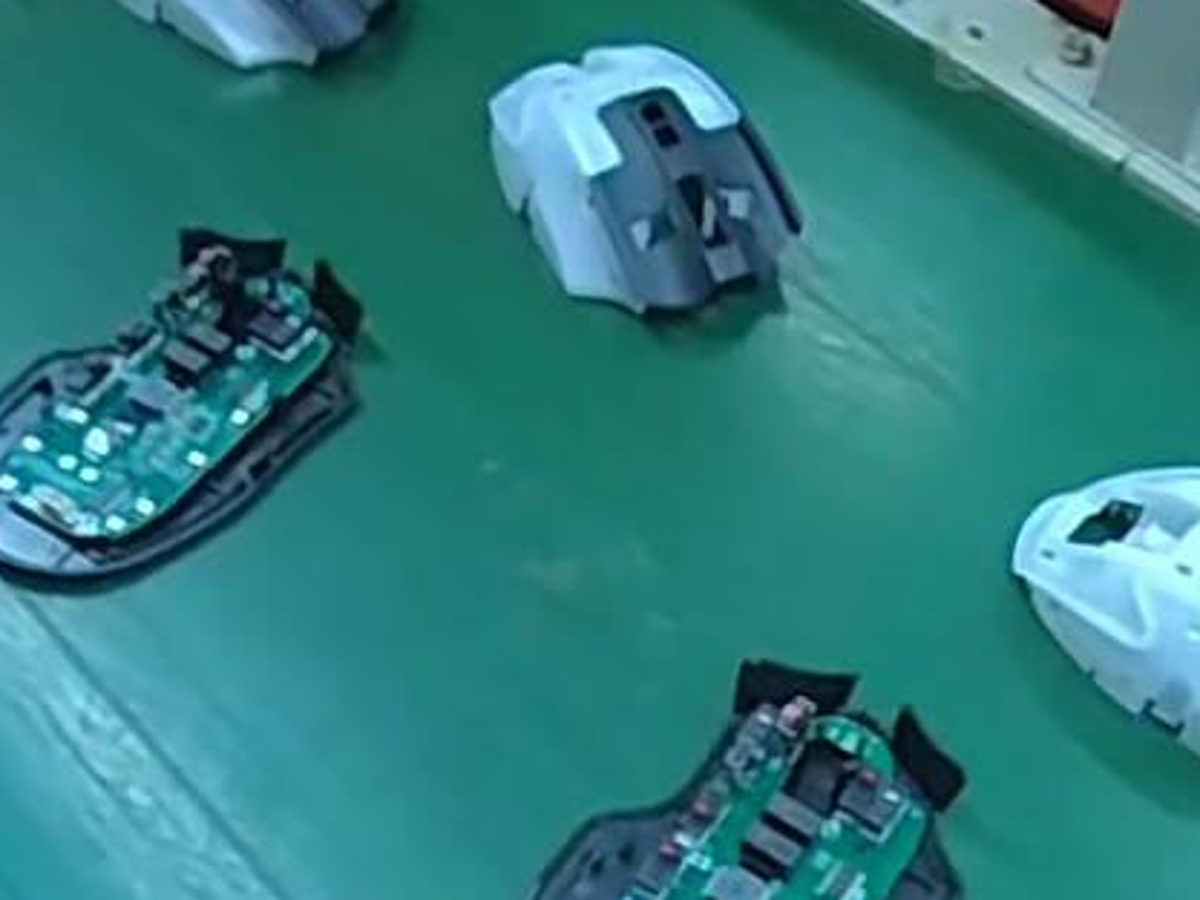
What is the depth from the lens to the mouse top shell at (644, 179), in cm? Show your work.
Edge pixels: (583, 53), (709, 305)
True size across the view ≈ 8.4 cm
Apparent size = sqrt((709 - 583)^2 + (305 - 53)^2) = 282 px
Focal length ≈ 1650 px
Depth = focal length * true size / apparent size = 1650 * 8.4 / 282 = 49.1 cm
